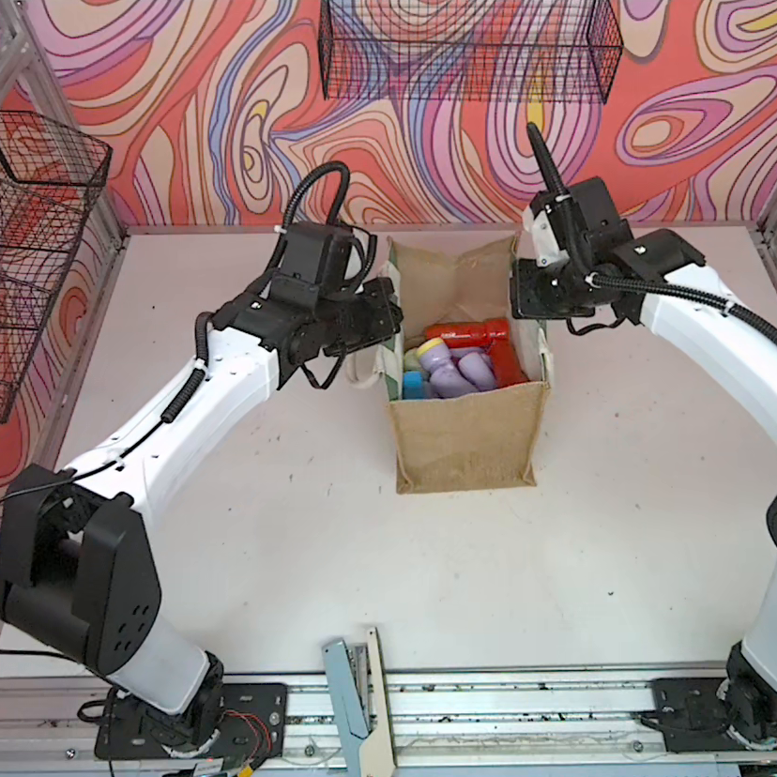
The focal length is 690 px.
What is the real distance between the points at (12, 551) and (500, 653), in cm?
56.3
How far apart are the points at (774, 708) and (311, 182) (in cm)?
66.4
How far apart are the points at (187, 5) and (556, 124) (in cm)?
58.0
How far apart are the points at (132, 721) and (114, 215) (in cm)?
79.9
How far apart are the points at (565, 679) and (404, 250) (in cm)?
54.0
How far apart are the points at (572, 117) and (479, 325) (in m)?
0.38
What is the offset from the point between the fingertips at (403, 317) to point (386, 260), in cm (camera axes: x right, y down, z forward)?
-2.3, -7.1, 1.6
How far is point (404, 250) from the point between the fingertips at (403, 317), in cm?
9.7
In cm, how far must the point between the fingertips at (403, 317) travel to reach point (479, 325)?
19.3
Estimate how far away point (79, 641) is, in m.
0.44
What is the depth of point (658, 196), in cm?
122.8
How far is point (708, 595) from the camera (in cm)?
82.9
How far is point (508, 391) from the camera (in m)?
0.73
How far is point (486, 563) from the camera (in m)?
0.87
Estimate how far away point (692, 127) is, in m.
1.12
